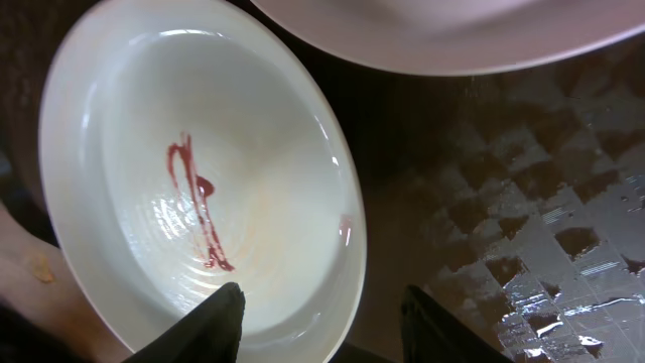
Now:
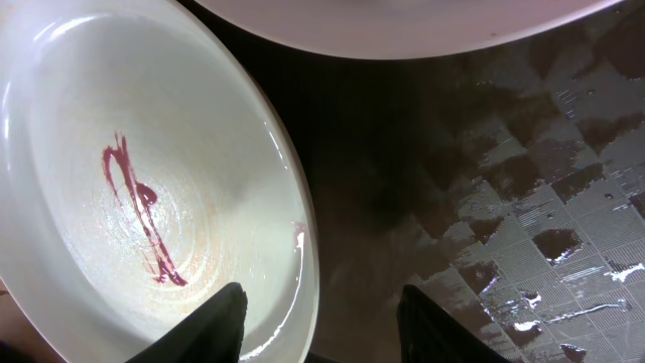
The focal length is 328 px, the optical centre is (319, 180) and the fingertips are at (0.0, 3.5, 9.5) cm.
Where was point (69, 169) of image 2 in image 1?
[135, 163]
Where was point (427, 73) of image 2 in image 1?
[467, 87]
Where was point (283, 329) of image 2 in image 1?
[322, 315]
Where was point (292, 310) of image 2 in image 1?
[336, 293]
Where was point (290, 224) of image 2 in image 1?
[337, 216]
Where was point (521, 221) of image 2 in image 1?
[545, 219]
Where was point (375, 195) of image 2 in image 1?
[412, 192]
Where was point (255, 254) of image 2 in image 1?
[300, 244]
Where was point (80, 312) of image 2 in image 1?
[129, 293]
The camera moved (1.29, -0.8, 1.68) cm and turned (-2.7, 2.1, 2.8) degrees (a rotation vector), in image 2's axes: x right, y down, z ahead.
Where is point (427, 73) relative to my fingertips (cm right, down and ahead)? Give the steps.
In image 1: (467, 87)
Lens distortion: small
With the camera's turn undone = (467, 87) rotated by (2.7, -2.1, -2.8) degrees = (450, 65)
Parallax in x = 450 - 427 = 23 px
Pixels from centre = 450 - 319 = 131 px
Depth = (focal length * move right - pixels from centre * move ahead) / parallax = (328 * 1.29 - 131 * 1.68) / 23 = (423.12 - 220.08) / 23 = 203.04 / 23 = 8.8 cm
Right of the camera = (x - centre x) * depth / focal length = (427 - 319) * 8.8 / 328 = 2.9 cm
Down from the camera = (y - centre y) * depth / focal length = (73 - 180) * 8.8 / 328 = -2.9 cm
Offset = (right, down, depth) - fingertips = (2.9, -2.9, 8.8) - (0.0, 3.5, 9.5) = (2.9, -6.4, -0.7) cm
Between the fingers? no
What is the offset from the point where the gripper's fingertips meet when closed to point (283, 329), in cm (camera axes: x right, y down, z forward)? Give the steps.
In image 1: (322, 315)
Lens distortion: small
With the camera's turn undone = (322, 315) rotated by (2.7, -2.1, -2.8) degrees = (316, 297)
Parallax in x = 316 - 283 = 33 px
Pixels from centre = 316 - 319 = -3 px
Depth = (focal length * move right - pixels from centre * move ahead) / parallax = (328 * 1.29 - (-3) * 1.68) / 33 = (423.12 - (-5.04)) / 33 = 428.16 / 33 = 13.0 cm
Right of the camera = (x - centre x) * depth / focal length = (283 - 319) * 13.0 / 328 = -1.4 cm
Down from the camera = (y - centre y) * depth / focal length = (329 - 180) * 13.0 / 328 = 5.9 cm
Offset = (right, down, depth) - fingertips = (-1.4, 5.9, 13.0) - (0.0, 3.5, 9.5) = (-1.4, 2.4, 3.5) cm
Between the fingers? no
